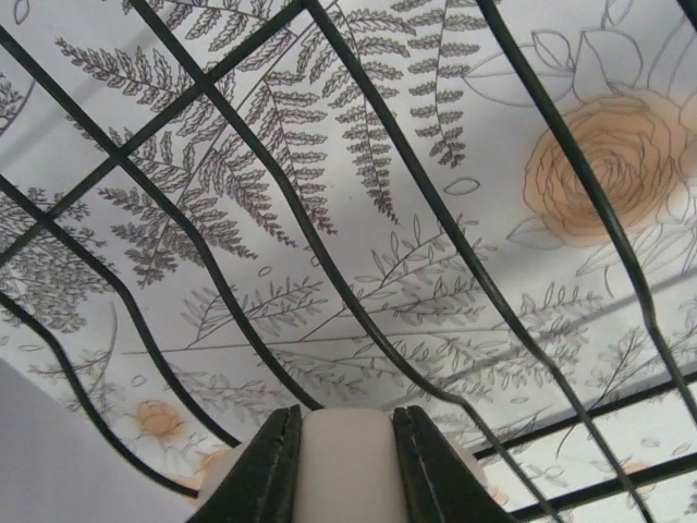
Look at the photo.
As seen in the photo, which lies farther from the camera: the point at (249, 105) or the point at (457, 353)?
point at (457, 353)

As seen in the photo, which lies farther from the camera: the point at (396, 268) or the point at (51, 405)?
point at (51, 405)

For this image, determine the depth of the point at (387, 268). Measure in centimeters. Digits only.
14.0

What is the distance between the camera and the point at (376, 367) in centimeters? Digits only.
16.1

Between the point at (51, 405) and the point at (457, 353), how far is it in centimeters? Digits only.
15.7

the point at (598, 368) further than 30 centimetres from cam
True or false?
False.

